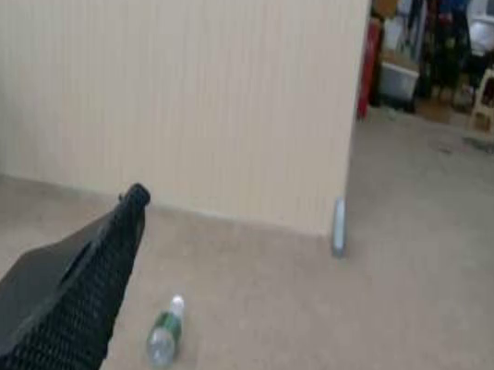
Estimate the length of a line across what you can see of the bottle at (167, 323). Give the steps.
Real span ~ 15.0 cm
Edge pixels: (158, 367), (174, 295)
Span in pixels = sqrt((174 - 158)**2 + (367 - 295)**2) = 74 px
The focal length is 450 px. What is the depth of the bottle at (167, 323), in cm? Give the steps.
Distance from the camera = focal length * real span / span in pixels = 450 * 15.0 / 74 = 91.2 cm
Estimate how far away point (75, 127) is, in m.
1.459
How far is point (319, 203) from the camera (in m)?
1.532
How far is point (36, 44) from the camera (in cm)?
139.7
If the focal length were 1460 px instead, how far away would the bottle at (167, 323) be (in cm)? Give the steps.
Distance from the camera = focal length * real span / span in pixels = 1460 * 15.0 / 74 = 295.9 cm
